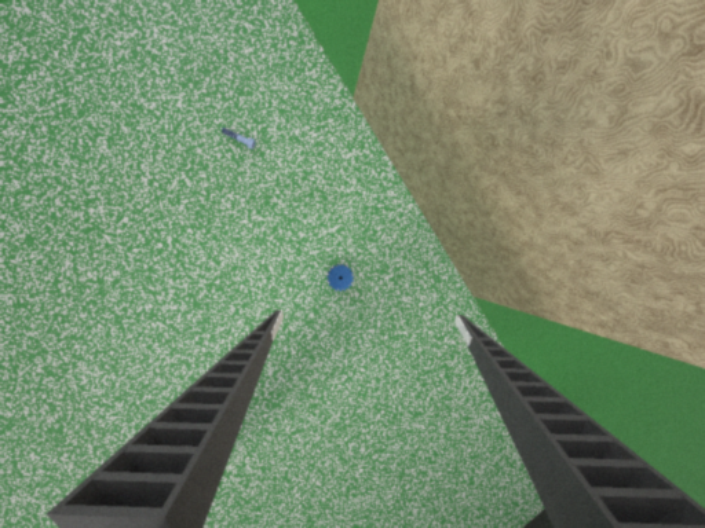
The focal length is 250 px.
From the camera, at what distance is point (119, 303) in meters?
0.327

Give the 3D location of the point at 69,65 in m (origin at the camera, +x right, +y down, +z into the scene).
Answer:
(-0.341, -0.240, 0.301)

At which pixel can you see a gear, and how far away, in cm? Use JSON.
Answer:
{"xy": [344, 278], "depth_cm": 35.2}

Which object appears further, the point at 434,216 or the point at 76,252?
the point at 434,216

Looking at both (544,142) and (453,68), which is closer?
(544,142)

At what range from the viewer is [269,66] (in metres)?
0.335

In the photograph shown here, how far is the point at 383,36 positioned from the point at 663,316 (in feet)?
3.182

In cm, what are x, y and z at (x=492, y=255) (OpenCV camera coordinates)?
(50.5, -3.2, 90.3)

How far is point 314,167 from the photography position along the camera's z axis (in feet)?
1.157

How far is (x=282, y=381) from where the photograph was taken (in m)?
0.366

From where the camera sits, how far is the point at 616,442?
79 mm

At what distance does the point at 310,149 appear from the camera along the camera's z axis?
13.78 inches

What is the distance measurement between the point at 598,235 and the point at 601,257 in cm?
6.0

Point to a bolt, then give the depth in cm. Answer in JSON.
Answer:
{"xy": [238, 138], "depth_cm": 32.6}

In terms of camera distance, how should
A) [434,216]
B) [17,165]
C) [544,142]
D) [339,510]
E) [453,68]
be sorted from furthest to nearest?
[434,216], [453,68], [544,142], [339,510], [17,165]

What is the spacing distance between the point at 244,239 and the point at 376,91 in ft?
2.821

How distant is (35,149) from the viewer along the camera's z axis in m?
0.302

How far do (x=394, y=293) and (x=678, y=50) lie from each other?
1.535 feet

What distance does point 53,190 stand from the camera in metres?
0.307
